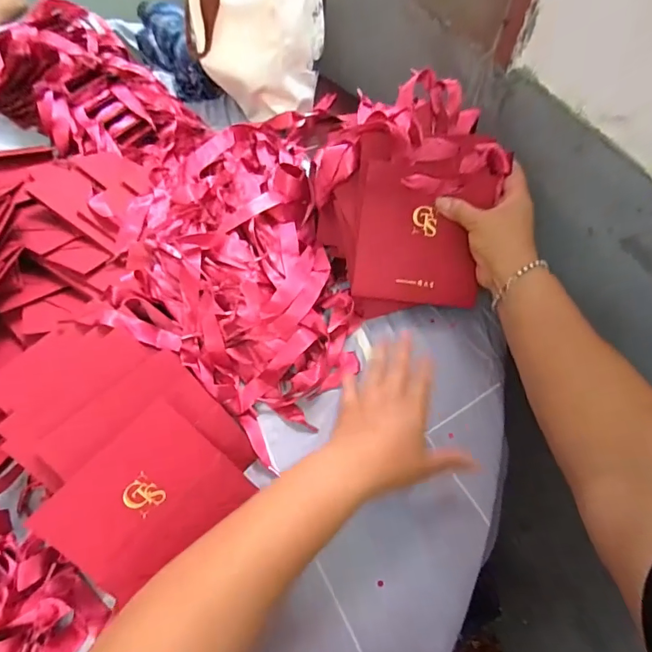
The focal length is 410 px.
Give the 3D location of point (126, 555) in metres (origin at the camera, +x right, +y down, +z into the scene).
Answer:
(-0.164, 0.189, 0.309)

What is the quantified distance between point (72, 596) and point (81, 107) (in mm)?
612

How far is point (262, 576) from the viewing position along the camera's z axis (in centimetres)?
25.4

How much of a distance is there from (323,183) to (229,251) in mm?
131

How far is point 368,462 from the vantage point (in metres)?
0.307

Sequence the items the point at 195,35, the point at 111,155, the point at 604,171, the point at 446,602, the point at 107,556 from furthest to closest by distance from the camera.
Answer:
the point at 195,35
the point at 111,155
the point at 604,171
the point at 446,602
the point at 107,556

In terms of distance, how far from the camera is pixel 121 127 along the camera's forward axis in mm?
627

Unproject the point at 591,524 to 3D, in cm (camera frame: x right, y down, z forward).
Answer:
(20.1, 15.3, 30.0)

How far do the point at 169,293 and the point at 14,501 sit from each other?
25.2 centimetres

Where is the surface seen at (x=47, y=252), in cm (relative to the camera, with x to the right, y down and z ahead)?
(-31.2, -7.7, 46.8)

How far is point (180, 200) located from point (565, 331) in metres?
0.438

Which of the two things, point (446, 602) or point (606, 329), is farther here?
point (606, 329)

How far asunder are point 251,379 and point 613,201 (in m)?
0.384

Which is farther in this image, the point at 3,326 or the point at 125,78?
the point at 125,78

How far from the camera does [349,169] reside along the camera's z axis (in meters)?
0.471

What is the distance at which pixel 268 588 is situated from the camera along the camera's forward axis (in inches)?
9.94

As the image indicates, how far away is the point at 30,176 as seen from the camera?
534mm

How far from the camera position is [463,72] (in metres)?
0.549

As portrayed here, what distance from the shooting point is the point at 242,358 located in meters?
0.444

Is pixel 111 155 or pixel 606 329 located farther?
pixel 111 155

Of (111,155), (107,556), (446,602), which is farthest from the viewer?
(111,155)

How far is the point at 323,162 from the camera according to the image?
486mm

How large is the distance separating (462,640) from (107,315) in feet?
1.442
